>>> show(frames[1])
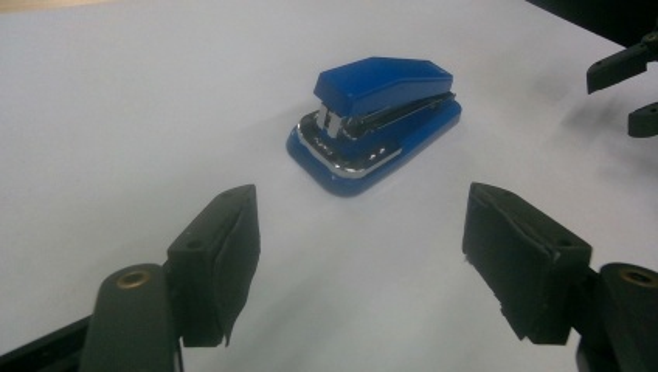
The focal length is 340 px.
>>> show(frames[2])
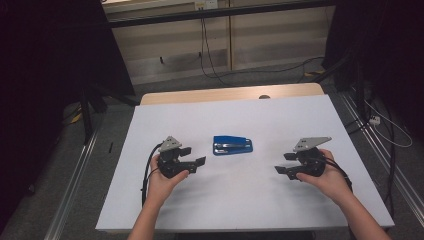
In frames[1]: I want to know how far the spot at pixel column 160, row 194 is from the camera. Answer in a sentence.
Relative to the camera, the spot at pixel column 160, row 194 sits at a depth of 17.1 cm.
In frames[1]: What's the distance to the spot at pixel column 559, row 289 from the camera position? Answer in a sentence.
In camera coordinates, the spot at pixel column 559, row 289 has a depth of 6.8 cm.
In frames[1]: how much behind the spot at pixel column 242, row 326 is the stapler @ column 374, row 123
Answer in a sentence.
The depth of the stapler @ column 374, row 123 exceeds that of the spot at pixel column 242, row 326 by 5.7 cm.
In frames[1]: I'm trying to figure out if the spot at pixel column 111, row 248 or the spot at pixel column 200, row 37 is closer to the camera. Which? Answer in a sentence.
In the comparison between the spot at pixel column 111, row 248 and the spot at pixel column 200, row 37, the closer to the camera is the spot at pixel column 111, row 248.
